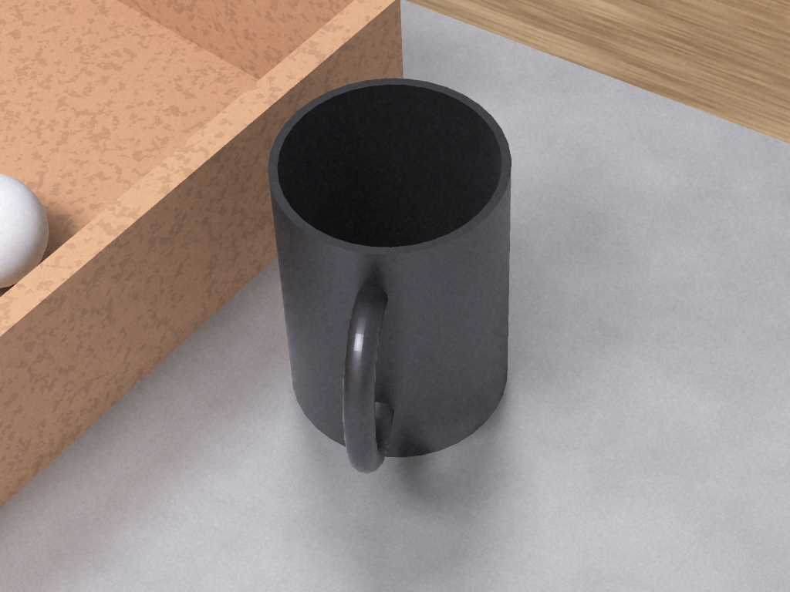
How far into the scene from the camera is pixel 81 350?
2.232ft

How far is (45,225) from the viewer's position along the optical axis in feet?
2.406

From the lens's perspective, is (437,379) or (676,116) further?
(676,116)

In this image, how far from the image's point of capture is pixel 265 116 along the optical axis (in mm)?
702

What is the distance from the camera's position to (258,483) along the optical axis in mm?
690

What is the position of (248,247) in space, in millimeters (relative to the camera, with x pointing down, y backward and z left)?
(-18, -737, 53)

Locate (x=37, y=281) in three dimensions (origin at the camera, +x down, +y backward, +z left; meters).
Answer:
(-0.005, -0.653, 0.116)

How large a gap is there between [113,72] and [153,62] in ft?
0.056

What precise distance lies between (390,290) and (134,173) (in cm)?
19.1

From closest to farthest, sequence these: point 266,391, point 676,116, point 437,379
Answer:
point 437,379, point 266,391, point 676,116

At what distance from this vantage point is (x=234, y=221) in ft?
2.362

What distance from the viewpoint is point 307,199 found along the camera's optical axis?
2.236 ft

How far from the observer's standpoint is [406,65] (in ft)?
2.694

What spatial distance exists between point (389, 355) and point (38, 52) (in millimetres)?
258

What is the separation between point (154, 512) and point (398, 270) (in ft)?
0.435

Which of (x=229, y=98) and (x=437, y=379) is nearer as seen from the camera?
(x=437, y=379)

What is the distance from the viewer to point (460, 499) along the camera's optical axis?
2.242 feet
